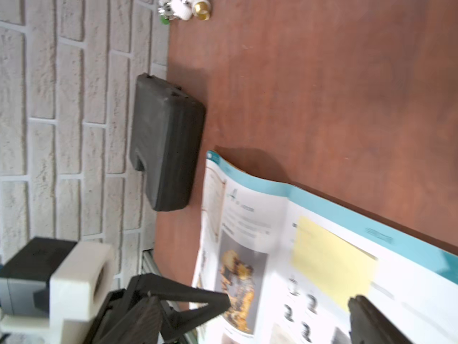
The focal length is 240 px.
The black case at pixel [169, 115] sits 36.8 centimetres from the camera.
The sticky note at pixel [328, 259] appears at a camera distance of 21.2 centimetres.
